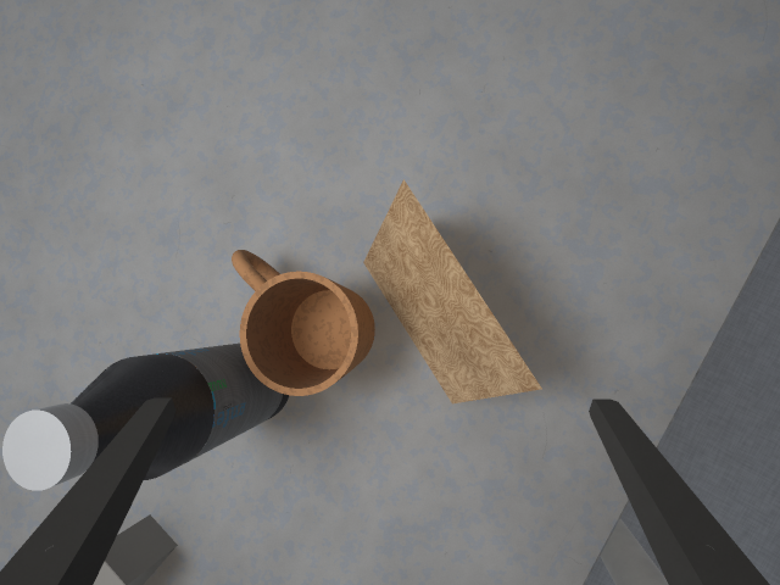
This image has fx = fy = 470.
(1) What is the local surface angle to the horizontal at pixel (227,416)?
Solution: Roughly 90 deg.
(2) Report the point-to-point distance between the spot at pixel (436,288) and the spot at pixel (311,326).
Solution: Roughly 11.9 centimeters.
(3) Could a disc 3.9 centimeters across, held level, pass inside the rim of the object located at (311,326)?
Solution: Yes.
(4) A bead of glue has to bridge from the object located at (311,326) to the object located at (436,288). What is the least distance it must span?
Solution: Roughly 1.4 centimeters.
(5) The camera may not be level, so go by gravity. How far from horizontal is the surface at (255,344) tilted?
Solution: Roughly 87 deg.
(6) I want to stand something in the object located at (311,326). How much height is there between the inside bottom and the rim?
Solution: Roughly 6.3 centimeters.
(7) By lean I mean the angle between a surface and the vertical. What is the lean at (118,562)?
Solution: Roughly 0 deg.
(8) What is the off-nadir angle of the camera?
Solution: Roughly 10 deg.
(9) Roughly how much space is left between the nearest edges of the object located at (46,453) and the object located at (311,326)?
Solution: Roughly 0.6 centimeters.
